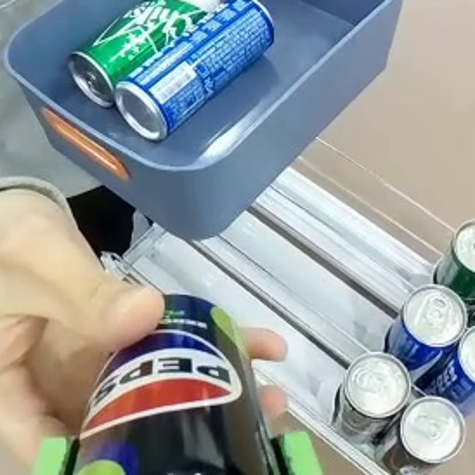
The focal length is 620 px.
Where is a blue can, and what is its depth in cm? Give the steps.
Pixel: (195, 65)
Opposite edges: (177, 40), (218, 92)
Span in the image = √((218 - 177)² + (92 - 40)²) = 66 px
Actual span ≈ 4.9 cm
Depth = focal length · actual span / span in the image = 620 · 4.9 / 66 = 46.0 cm
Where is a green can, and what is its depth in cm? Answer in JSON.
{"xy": [137, 33], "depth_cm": 45.0}
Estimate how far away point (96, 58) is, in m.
0.44
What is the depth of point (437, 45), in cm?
75.2
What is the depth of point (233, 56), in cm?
45.0
